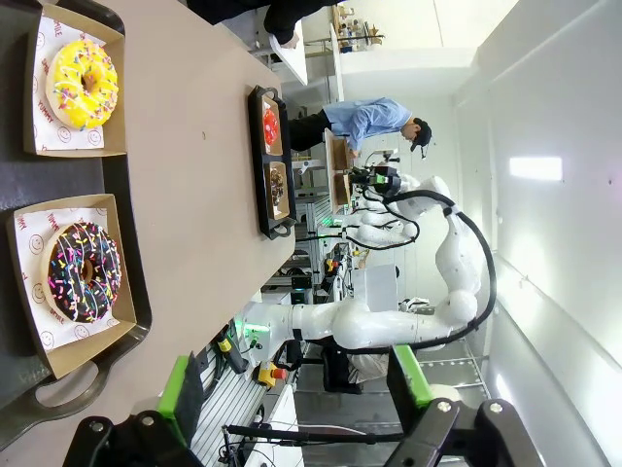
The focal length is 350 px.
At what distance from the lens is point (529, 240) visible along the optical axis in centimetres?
302.5

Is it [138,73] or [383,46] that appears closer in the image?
[138,73]

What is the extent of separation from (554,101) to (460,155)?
2358 millimetres

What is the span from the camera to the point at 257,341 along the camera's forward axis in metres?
1.075

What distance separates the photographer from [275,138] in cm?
90.5

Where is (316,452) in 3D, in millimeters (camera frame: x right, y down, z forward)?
(124, 2328, 3385)

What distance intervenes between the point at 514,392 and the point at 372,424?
183.4cm

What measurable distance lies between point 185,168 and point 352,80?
4.462 meters

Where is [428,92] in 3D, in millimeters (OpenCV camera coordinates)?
(1762, -2108, 4538)

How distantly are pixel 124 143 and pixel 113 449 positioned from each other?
34.4 cm

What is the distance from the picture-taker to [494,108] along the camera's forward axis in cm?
359.0

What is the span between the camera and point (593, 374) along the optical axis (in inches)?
70.99

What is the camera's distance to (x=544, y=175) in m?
2.622

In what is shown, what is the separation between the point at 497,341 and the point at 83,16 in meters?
4.624

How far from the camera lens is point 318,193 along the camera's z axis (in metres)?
2.919

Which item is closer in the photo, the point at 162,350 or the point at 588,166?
the point at 162,350

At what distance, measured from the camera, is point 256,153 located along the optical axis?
0.830 metres

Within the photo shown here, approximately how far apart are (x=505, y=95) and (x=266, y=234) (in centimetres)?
365.0

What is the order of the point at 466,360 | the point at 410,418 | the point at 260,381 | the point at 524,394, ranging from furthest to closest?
the point at 466,360 > the point at 524,394 > the point at 260,381 > the point at 410,418

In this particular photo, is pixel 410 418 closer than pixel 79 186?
Yes

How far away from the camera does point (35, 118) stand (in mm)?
241

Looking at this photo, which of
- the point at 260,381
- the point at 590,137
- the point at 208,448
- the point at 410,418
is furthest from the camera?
the point at 590,137

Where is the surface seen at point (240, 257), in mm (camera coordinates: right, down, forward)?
(-139, 37, 752)
